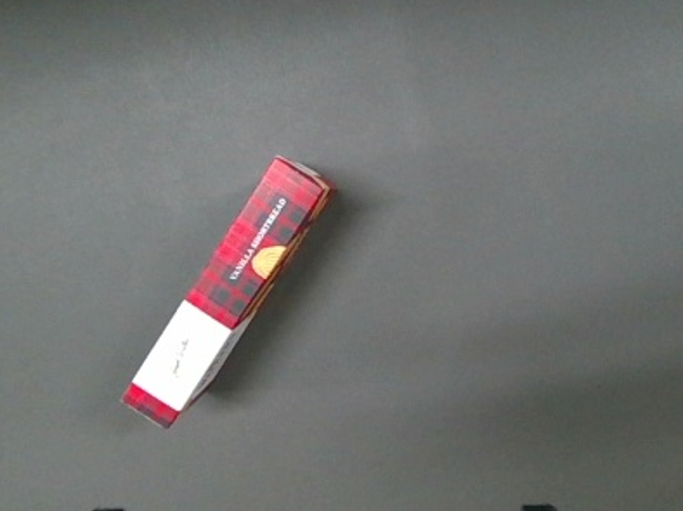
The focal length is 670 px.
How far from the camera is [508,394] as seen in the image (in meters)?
0.56

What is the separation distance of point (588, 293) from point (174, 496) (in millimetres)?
396

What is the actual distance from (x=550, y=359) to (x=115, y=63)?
427 millimetres

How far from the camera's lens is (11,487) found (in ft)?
1.94

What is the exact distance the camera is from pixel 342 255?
55.3 cm

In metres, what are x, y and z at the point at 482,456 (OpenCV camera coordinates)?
(0.122, 0.174, 0.566)

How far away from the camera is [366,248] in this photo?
1.807ft

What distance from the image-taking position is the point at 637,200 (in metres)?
0.53

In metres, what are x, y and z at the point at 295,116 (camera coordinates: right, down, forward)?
(-0.036, -0.109, 0.544)

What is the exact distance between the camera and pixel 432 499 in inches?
22.49

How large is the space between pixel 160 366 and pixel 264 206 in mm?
134

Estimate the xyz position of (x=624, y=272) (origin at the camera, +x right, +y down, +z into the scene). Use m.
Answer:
(0.232, 0.014, 0.539)

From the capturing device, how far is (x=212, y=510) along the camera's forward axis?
0.58 metres

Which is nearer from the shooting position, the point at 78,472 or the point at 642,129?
the point at 642,129

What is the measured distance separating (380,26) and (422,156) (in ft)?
0.34

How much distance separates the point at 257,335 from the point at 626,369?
0.31 metres

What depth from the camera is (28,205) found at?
0.56m

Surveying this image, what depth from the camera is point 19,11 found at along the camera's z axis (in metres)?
0.55

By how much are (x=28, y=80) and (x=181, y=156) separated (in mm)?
135

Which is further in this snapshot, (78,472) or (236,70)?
(78,472)
